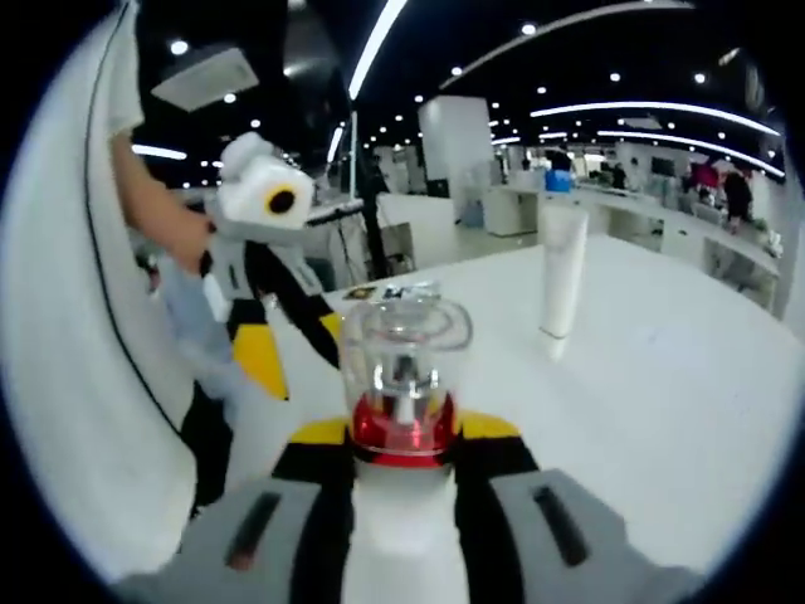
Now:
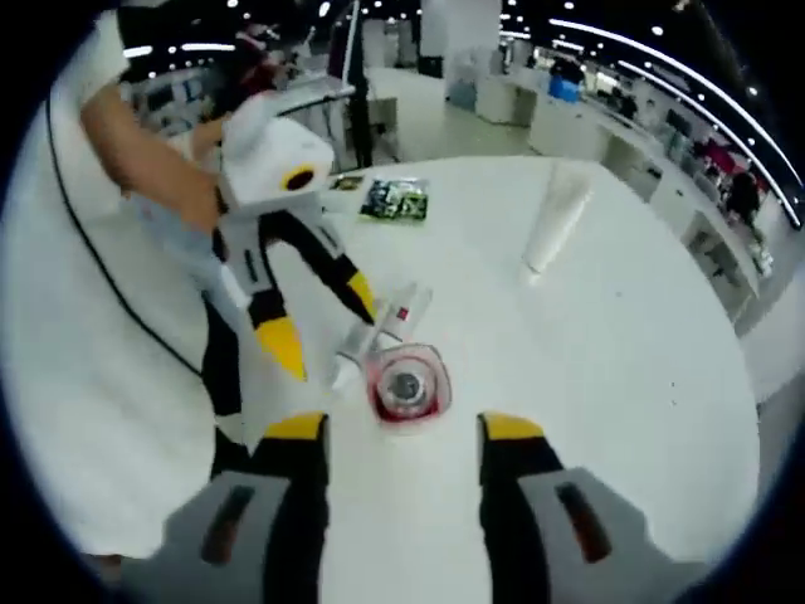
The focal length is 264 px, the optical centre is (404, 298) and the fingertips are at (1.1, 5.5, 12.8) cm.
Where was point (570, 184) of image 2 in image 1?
[565, 225]
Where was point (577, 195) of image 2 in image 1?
[573, 230]
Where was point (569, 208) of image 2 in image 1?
[571, 246]
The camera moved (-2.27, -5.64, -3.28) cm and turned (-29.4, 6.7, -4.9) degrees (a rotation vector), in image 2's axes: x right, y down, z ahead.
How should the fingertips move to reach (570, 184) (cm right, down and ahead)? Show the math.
Same point in image 1: (565, 225)
Lens distortion: too large to triangulate
Depth by eye ≈ 22.7 cm
Right of the camera ≈ 18.2 cm
Down from the camera ≈ -12.6 cm
From the fingertips = (right, down, depth) - fingertips = (18.2, -12.6, 22.7) - (1.1, 5.5, 12.8) = (17.1, -18.1, 9.9) cm
Between the fingers? no
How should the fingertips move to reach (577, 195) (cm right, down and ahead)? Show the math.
Same point in image 1: (573, 230)
Lens distortion: too large to triangulate
Depth by eye ≈ 22.4 cm
Right of the camera ≈ 18.8 cm
Down from the camera ≈ -11.2 cm
From the fingertips = (right, down, depth) - fingertips = (18.8, -11.2, 22.4) - (1.1, 5.5, 12.8) = (17.7, -16.7, 9.6) cm
Between the fingers? no
